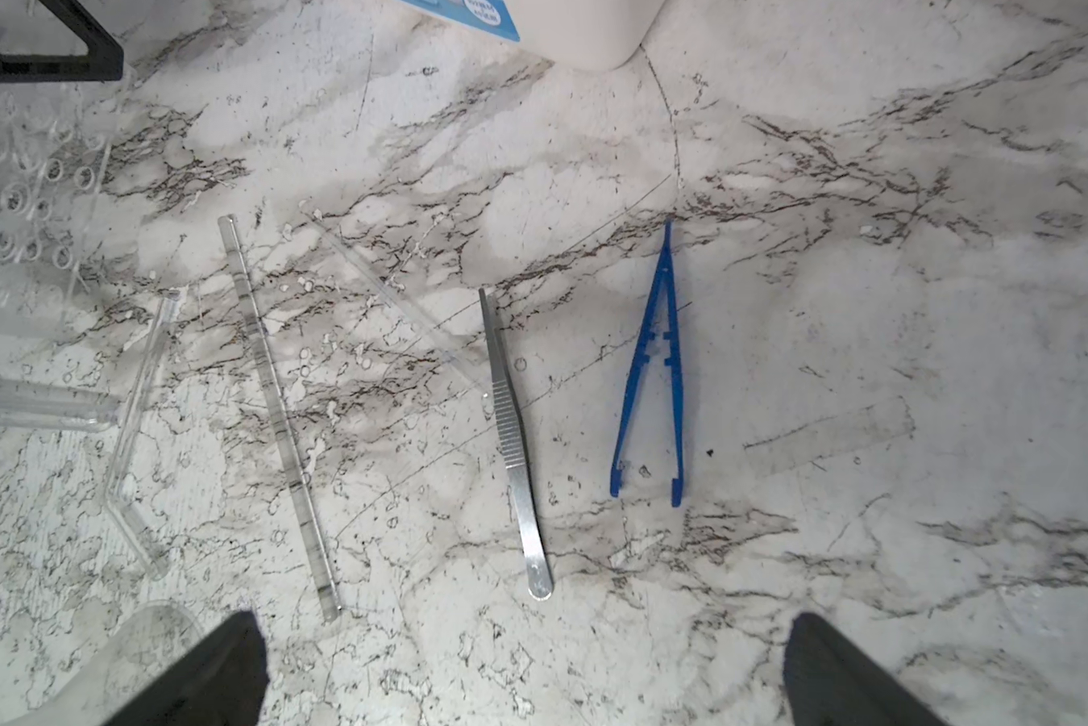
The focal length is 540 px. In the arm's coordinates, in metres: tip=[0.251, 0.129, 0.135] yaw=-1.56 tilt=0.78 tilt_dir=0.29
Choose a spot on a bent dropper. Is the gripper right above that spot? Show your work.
Bent dropper: pixel (139, 409)
Where the gripper would land: (603, 566)
Gap right in the picture ≈ -0.236 m
Gap up in the picture ≈ 0.065 m
Picture right, in the arm's axes = (cos(yaw), sin(yaw)) = (cos(-1.56), sin(-1.56)) = (0.011, -1.000)
Picture up, in the arm's axes = (-sin(yaw), cos(yaw)) = (1.000, 0.011)
Move = gap right · picture right + gap up · picture up = -0.236 · (0.011, -1.000) + 0.065 · (1.000, 0.011) = (0.062, 0.237) m
New position = tip + move = (0.251, 0.129) + (0.062, 0.237) = (0.313, 0.366) m
Length of the move = √(0.062² + 0.237²) = 0.245 m
Lined up (within 0.02 m)? 0.245 ≥ 0.02, so no
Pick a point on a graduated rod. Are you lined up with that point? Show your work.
Graduated rod: pixel (279, 418)
Where the gripper would land: (603, 566)
Gap right in the picture ≈ -0.151 m
Gap up in the picture ≈ 0.058 m
Picture right, in the arm's axes = (cos(yaw), sin(yaw)) = (cos(-1.56), sin(-1.56)) = (0.011, -1.000)
Picture up, in the arm's axes = (-sin(yaw), cos(yaw)) = (1.000, 0.011)
Move = gap right · picture right + gap up · picture up = -0.151 · (0.011, -1.000) + 0.058 · (1.000, 0.011) = (0.056, 0.152) m
New position = tip + move = (0.251, 0.129) + (0.056, 0.152) = (0.307, 0.281) m
Length of the move = √(0.056² + 0.152²) = 0.162 m
Lined up (within 0.02 m)? 0.162 ≥ 0.02, so no
